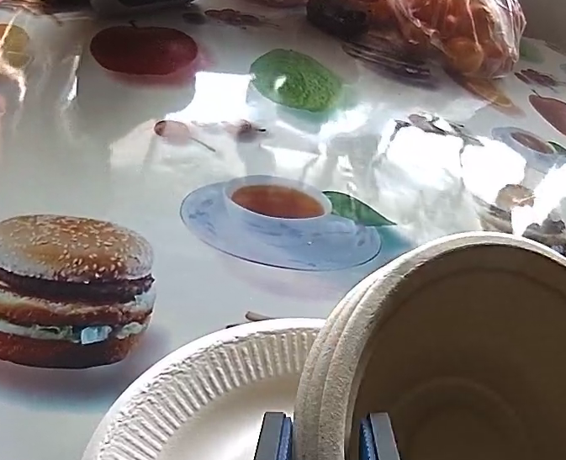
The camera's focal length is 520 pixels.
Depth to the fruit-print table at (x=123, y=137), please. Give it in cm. 29.3 centimeters
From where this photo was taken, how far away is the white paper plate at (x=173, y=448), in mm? 167 millimeters
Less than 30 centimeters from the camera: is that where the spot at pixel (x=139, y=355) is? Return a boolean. true
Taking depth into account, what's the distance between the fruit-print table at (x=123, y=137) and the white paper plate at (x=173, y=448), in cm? 19.0 centimeters
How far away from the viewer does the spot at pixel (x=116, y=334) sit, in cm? 21.0 centimeters
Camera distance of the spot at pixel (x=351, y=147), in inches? 13.5 inches
